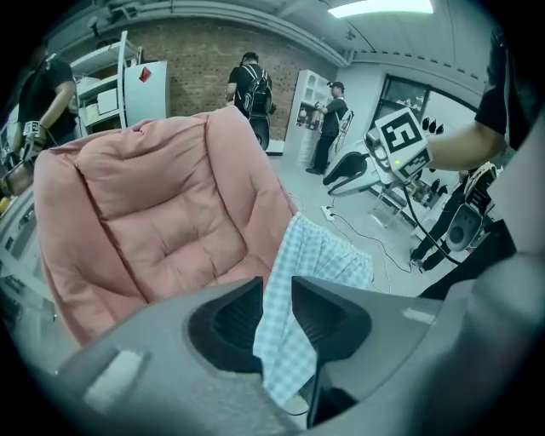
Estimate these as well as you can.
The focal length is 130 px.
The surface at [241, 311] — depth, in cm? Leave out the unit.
7.6
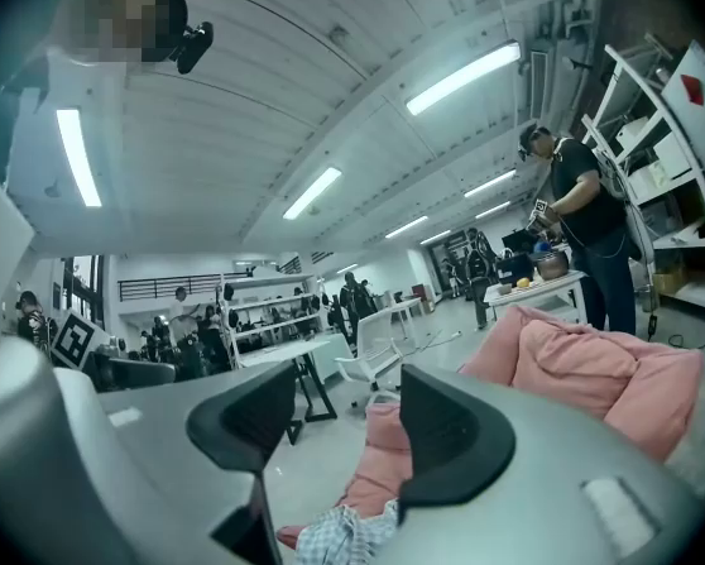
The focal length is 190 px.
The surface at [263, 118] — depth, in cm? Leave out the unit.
137.5
